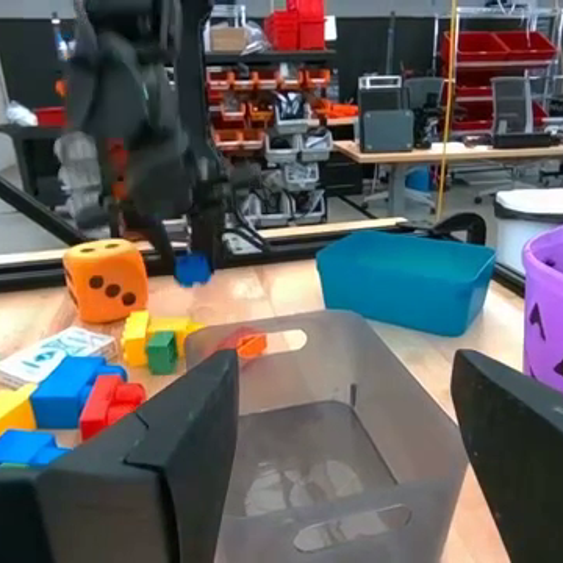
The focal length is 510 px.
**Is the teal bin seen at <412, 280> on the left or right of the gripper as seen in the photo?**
right

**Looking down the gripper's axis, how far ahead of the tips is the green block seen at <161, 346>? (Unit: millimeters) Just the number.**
321

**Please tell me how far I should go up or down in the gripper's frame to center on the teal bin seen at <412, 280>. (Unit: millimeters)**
127 down

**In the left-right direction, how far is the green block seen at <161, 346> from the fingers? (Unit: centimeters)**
14.1 left

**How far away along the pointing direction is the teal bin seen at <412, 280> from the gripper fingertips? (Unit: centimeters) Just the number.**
39.9

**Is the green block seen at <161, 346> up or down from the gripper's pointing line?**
down

